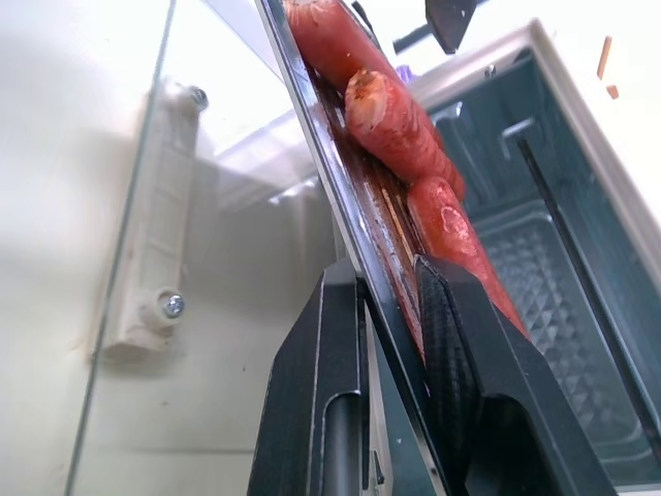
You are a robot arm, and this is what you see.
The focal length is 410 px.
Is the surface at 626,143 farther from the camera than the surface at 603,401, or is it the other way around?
surface at 603,401
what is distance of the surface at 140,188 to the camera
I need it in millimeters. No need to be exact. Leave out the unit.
193
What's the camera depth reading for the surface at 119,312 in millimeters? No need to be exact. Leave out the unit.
161
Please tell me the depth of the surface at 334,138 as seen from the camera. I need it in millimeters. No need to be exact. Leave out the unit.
104
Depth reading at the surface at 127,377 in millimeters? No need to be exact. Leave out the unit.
154
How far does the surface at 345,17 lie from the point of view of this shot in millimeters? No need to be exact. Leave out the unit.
116
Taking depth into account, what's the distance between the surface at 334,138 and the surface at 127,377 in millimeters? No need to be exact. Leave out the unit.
120
